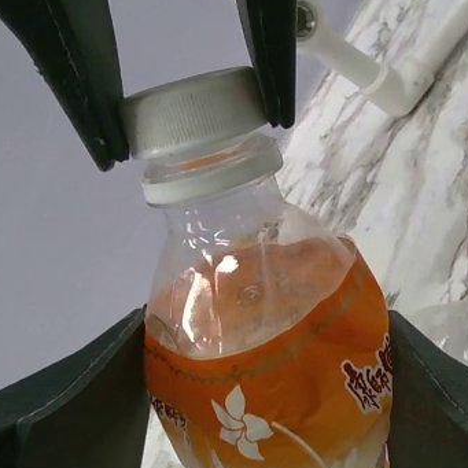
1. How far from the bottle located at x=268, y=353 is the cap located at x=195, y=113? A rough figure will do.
Around 0.05 m.
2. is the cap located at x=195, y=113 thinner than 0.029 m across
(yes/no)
Yes.
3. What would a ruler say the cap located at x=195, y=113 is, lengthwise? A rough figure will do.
Around 0.03 m.
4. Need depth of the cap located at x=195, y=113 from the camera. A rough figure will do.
Around 0.11 m.
